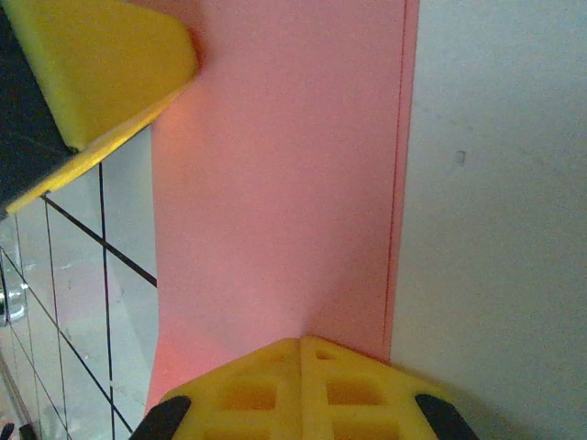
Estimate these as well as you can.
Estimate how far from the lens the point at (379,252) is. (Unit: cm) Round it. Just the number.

7

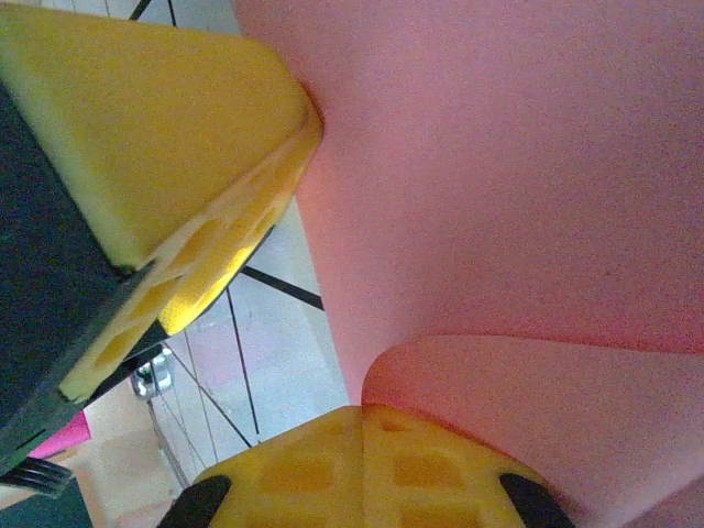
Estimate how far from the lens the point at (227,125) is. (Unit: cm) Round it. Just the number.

7

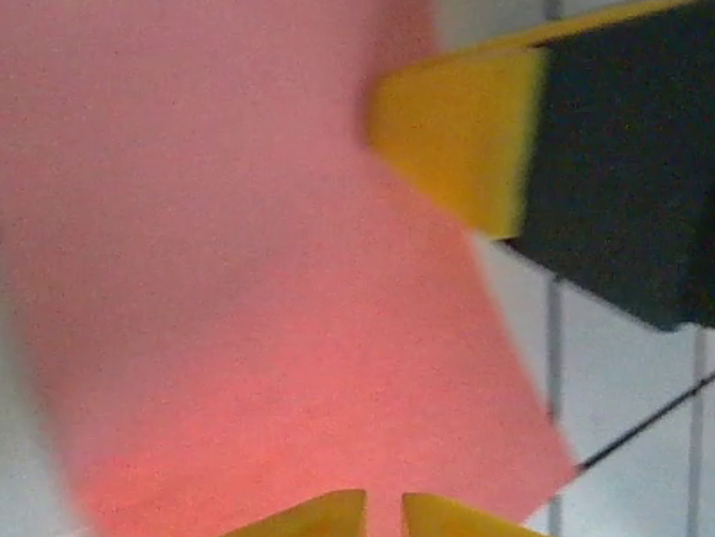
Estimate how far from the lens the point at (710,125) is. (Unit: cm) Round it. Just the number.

12

